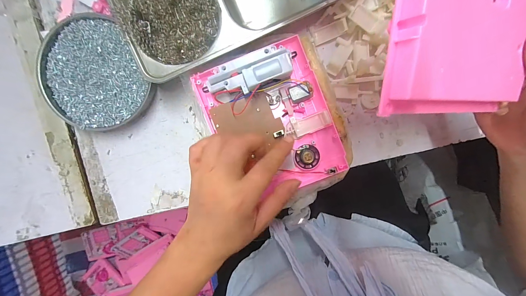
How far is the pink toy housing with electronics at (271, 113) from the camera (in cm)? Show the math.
Edges: (248, 53), (306, 195)
Real span ≈ 17.2 cm
Apparent span = √((306 - 248)² + (195 - 53)²) = 153 px
Focal length ≈ 230 px
Depth = focal length · real span / apparent span = 230 · 17.2 / 153 = 25.9 cm
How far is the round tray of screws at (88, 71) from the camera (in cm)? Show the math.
Edges: (56, 23), (120, 125)
Real span ≈ 15.1 cm
Apparent span = √((120 - 56)² + (125 - 23)²) = 120 px
Depth = focal length · real span / apparent span = 230 · 15.1 / 120 = 28.9 cm
